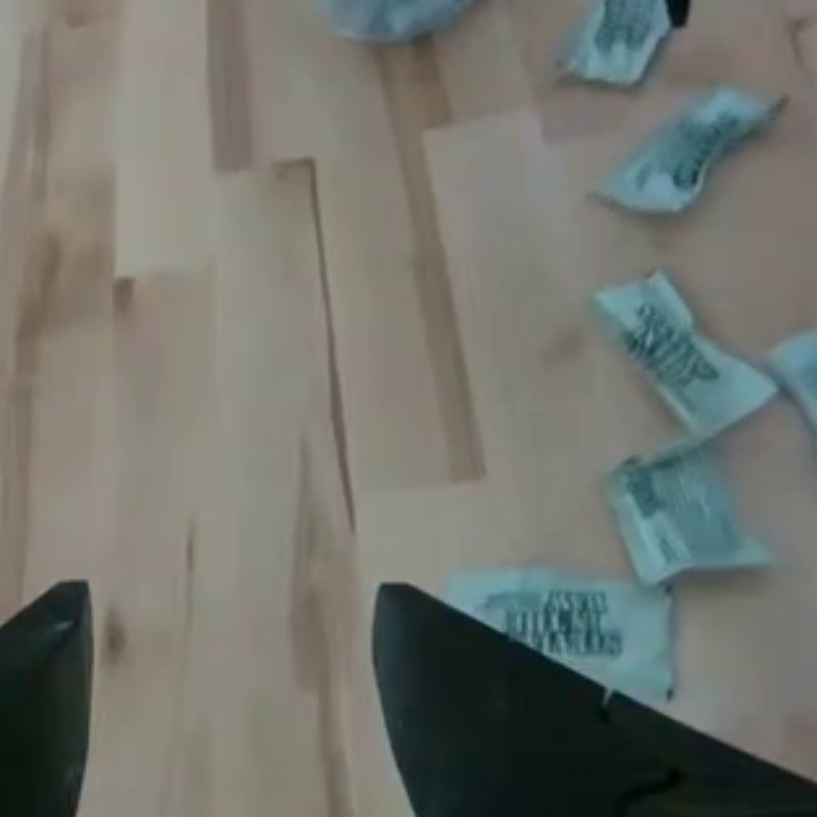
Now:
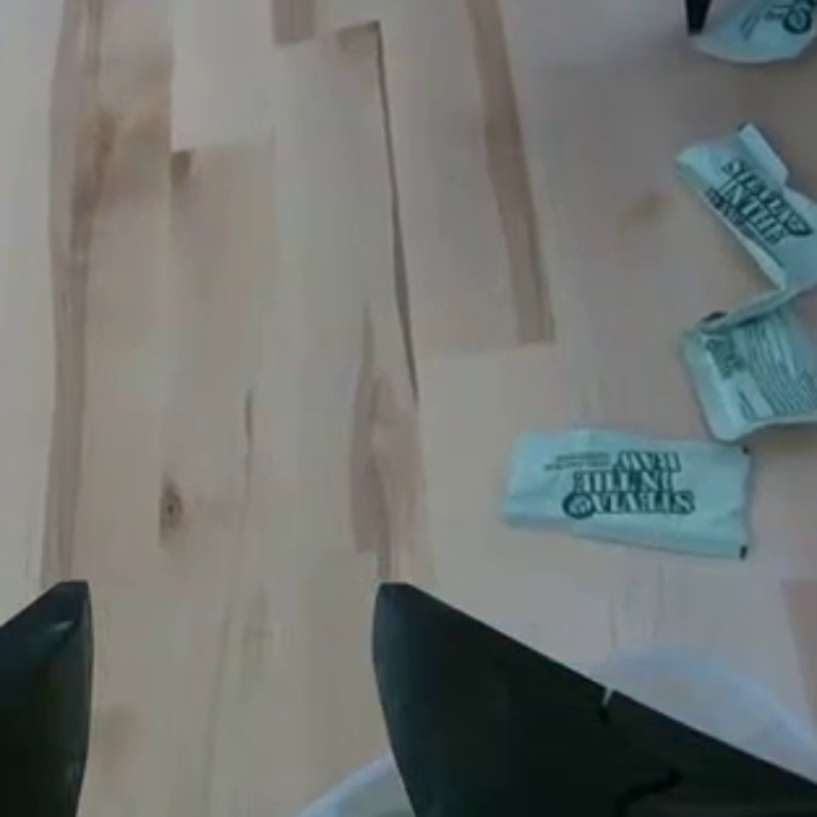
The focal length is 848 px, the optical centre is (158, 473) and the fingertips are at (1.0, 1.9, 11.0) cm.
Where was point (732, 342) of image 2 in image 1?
[651, 483]
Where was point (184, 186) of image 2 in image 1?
[126, 313]
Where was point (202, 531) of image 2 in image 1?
[145, 666]
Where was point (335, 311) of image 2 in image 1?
[273, 443]
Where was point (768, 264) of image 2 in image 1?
[680, 408]
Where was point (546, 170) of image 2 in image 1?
[472, 307]
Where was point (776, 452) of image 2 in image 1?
[696, 594]
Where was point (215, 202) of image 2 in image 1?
[156, 330]
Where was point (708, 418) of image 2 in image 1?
[632, 559]
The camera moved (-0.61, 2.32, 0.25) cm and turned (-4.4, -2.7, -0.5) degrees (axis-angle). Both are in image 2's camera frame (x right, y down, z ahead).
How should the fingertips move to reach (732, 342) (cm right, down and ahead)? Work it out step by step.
Match in image 1: (651, 483)
Lens distortion: small
Corrected for the turn = (651, 483) rotated by (4.4, 2.7, 0.5) degrees = (707, 422)
Disparity in y = 422 - 342 = 80 px
Pixels from centre = 422 - 473 = -51 px
Depth = (focal length * move down - pixels from centre * move ahead) / disparity = (848 * 2.32 - (-51) * 0.25) / 80 = (1967.36 - (-12.75)) / 80 = 1980.11 / 80 = 24.8 cm
Right of the camera ≈ 17.0 cm
Down from the camera ≈ -3.9 cm
From the fingertips = (right, down, depth) - fingertips = (17.0, -3.9, 24.8) - (1.0, 1.9, 11.0) = (16.0, -5.8, 13.8) cm
Between the fingers? no
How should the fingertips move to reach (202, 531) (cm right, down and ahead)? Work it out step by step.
Match in image 1: (145, 666)
Lens distortion: small
Corrected for the turn = (145, 666) rotated by (4.4, 2.7, 0.5) degrees = (184, 599)
Disparity in y = 599 - 531 = 68 px
Pixels from centre = 599 - 473 = 126 px
Depth = (focal length * move down - pixels from centre * move ahead) / disparity = (848 * 2.32 - 126 * 0.25) / 68 = (1967.36 - 31.5) / 68 = 1935.86 / 68 = 28.5 cm
Right of the camera = (x - centre x) * depth / focal length = (202 - 158) * 28.5 / 848 = 1.5 cm
Down from the camera = (y - centre y) * depth / focal length = (531 - 473) * 28.5 / 848 = 1.9 cm
From the fingertips = (right, down, depth) - fingertips = (1.5, 1.9, 28.5) - (1.0, 1.9, 11.0) = (0.5, 0.0, 17.5) cm
Between the fingers? no
